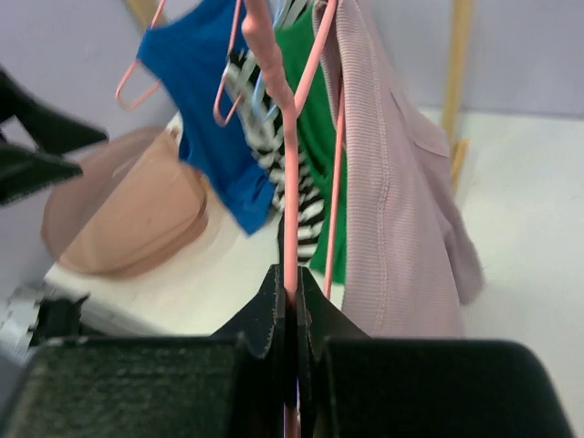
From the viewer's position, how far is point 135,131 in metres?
0.939

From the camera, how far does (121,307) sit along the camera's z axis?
2.473 feet

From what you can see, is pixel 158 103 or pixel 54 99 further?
pixel 158 103

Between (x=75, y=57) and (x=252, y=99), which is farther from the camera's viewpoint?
(x=75, y=57)

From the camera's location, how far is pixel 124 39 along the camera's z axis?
0.962m

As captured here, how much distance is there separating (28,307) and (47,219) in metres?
0.275

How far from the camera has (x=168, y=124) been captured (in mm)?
1113

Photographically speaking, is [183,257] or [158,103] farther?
[158,103]

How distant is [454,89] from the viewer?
0.487 m

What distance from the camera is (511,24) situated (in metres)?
0.665

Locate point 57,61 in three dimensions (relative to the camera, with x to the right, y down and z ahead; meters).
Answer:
(-0.557, -0.377, 0.824)

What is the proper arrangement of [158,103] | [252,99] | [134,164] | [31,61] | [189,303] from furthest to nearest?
[158,103]
[134,164]
[31,61]
[189,303]
[252,99]

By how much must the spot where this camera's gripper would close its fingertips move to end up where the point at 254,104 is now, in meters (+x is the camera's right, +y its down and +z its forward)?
(-0.055, -0.182, 0.342)

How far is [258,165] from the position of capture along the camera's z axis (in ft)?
2.551

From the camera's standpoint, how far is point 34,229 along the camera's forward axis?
0.861m

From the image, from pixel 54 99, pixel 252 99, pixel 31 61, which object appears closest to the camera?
pixel 252 99

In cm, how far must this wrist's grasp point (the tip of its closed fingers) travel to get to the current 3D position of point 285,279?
3.1

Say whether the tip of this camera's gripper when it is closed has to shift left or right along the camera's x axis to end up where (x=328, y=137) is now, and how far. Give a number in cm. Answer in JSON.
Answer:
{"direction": "right", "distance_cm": 5.0}

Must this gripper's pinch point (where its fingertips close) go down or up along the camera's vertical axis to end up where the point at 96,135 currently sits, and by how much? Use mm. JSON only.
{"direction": "up", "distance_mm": 120}

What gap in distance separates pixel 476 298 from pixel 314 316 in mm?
597

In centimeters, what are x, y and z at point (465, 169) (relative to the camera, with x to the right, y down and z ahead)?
(35.9, -11.3, 74.9)

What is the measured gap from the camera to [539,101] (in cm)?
76.5

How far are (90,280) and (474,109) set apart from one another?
982 millimetres

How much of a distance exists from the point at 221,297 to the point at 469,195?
535 millimetres

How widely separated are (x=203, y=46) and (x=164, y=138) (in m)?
0.413

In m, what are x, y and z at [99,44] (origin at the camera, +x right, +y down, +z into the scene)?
(-0.502, -0.458, 0.906)

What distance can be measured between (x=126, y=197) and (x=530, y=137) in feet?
3.227
